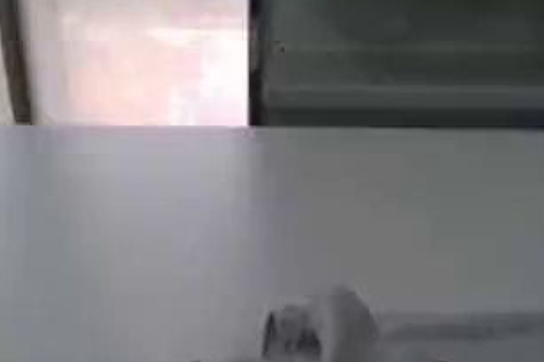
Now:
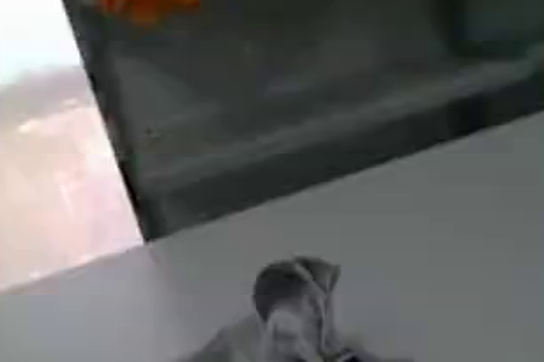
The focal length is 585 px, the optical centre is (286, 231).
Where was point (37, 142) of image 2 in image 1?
[175, 27]
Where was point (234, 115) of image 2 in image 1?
[368, 59]
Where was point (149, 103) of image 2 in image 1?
[291, 21]
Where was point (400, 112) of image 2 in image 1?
[538, 105]
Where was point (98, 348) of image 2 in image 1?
[189, 191]
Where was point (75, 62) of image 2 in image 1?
out of view
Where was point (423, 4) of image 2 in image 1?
out of view
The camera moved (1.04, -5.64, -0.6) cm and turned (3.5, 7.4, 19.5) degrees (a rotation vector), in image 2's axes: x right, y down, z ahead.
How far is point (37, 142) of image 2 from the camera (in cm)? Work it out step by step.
In image 1: (175, 27)
Lens distortion: small
Without the rotation = (175, 27) rotated by (-3.5, -7.4, -19.5) degrees = (40, 121)
Parallax in y = 121 − 142 = -21 px
Pixels from centre = 121 − 231 = -110 px
Depth = (focal length × move down − pixels from centre × move ahead) / parallax = (585 × (-5.64) − (-110) × (-0.6)) / (-21) = (-3299.4 − 66) / (-21) = -3365.4 / (-21) = 160.3 cm
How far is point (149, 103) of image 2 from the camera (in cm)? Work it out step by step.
In image 1: (291, 21)
Lens distortion: small
Without the rotation = (291, 21) rotated by (-3.5, -7.4, -19.5) degrees = (153, 80)
Parallax in y = 80 − 103 = -23 px
Pixels from centre = 80 − 231 = -151 px
Depth = (focal length × move down − pixels from centre × move ahead) / parallax = (585 × (-5.64) − (-151) × (-0.6)) / (-23) = (-3299.4 − 90.6) / (-23) = -3390 / (-23) = 147.4 cm
